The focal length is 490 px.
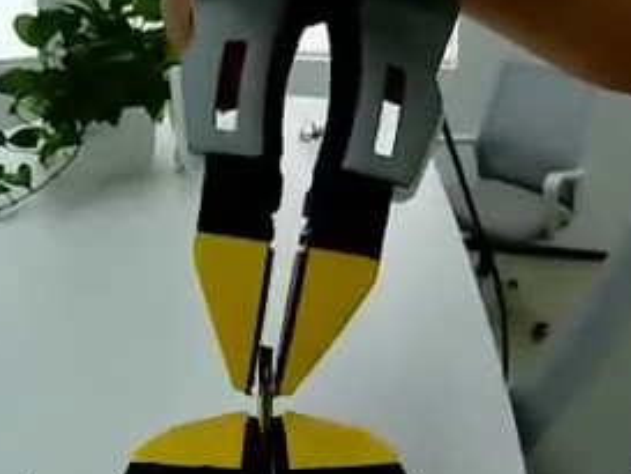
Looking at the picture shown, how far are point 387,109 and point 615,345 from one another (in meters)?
0.26

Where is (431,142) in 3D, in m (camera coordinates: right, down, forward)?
(0.034, -0.027, 0.136)

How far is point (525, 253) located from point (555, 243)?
0.567 ft

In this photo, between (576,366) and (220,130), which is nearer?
(220,130)

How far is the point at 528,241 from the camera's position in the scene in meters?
1.43

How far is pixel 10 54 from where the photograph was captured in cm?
252.3

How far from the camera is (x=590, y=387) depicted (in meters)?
0.29

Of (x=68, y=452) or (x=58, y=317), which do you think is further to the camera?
(x=58, y=317)

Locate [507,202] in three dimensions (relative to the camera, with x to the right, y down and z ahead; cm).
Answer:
(66.9, -11.0, 160.1)

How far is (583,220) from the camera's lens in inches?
86.21

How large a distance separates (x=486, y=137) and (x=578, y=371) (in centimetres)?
163.5

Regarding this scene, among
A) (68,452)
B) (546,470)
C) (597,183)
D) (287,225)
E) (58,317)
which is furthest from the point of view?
(597,183)

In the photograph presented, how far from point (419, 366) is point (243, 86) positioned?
0.30m

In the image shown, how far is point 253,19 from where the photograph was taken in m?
0.13

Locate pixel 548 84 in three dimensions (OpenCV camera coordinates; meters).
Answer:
(0.889, -0.546, 1.616)

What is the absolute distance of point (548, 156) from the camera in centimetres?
159.5

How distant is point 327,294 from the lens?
133 mm

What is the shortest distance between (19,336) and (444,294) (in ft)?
1.32

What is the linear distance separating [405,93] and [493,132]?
1.81 m

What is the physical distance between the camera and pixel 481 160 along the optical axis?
5.931ft

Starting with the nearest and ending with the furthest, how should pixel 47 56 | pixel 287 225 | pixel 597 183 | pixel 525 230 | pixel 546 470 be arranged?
pixel 546 470 < pixel 287 225 < pixel 47 56 < pixel 525 230 < pixel 597 183

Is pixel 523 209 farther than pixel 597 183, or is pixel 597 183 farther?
pixel 597 183

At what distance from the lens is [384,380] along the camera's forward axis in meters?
0.36
